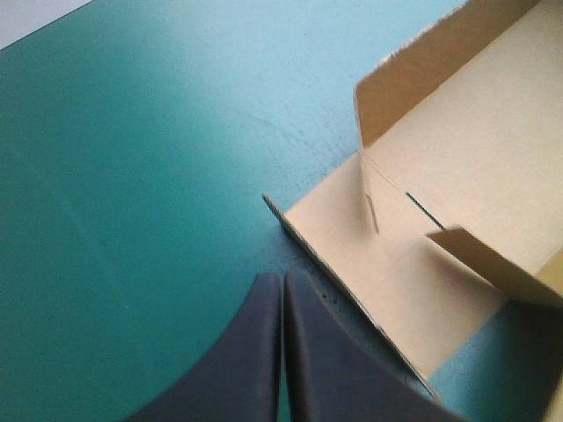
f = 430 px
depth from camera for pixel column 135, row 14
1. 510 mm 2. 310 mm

1

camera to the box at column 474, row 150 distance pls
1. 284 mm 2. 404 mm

2

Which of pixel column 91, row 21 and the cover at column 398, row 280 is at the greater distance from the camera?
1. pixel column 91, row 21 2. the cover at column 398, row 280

1

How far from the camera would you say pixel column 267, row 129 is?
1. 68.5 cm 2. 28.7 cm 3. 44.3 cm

3

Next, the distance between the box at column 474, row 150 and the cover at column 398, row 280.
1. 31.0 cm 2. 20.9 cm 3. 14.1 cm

3

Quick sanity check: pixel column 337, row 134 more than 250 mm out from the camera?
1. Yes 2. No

1

